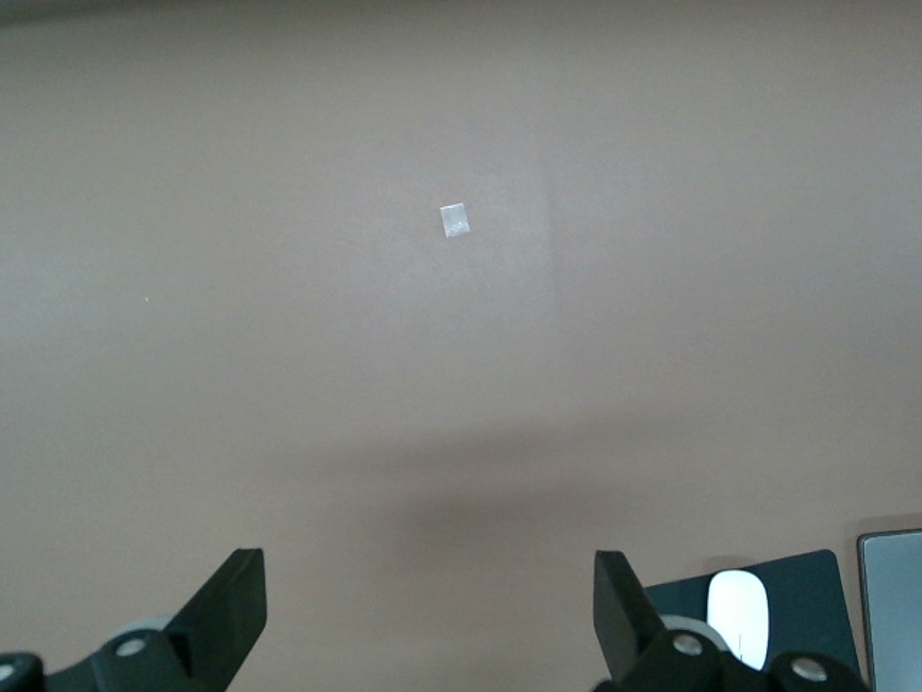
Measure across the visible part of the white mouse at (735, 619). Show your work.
True size ≈ 6.0 cm
Opposite edges: (706, 619), (768, 619)
Size in the image = 768 - 706 = 62 px
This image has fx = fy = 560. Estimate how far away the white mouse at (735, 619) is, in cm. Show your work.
Depth = focal length · true size / size in the image = 560 · 6.0 / 62 = 54.2 cm
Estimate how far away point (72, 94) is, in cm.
55.9
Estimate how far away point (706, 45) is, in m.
0.53
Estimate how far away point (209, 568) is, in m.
0.58
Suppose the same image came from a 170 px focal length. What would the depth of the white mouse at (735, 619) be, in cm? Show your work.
Depth = focal length · true size / size in the image = 170 · 6.0 / 62 = 16.5 cm
